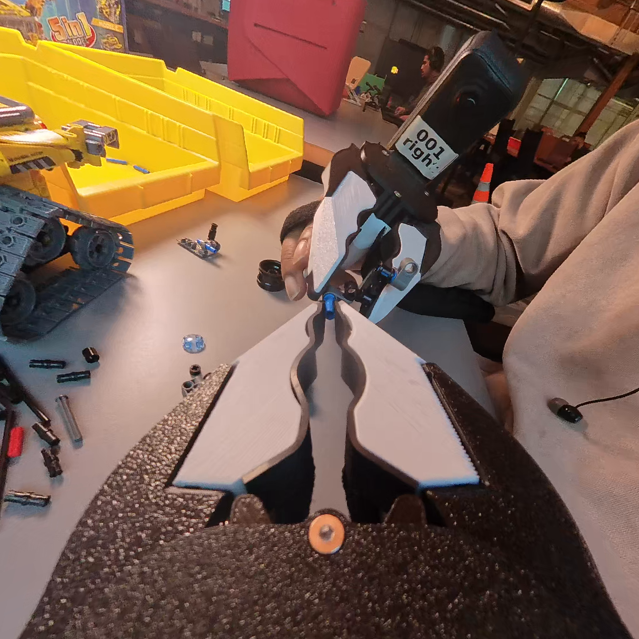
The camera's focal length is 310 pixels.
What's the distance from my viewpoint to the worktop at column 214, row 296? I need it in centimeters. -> approximately 29.9 cm
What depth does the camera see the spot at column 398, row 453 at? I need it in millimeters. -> approximately 67 mm
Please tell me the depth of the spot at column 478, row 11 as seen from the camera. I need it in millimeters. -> approximately 4878 mm
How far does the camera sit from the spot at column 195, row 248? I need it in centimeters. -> approximately 34.8 cm
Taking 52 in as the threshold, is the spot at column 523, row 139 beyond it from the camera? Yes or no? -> yes
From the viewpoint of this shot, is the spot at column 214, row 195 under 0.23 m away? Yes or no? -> no
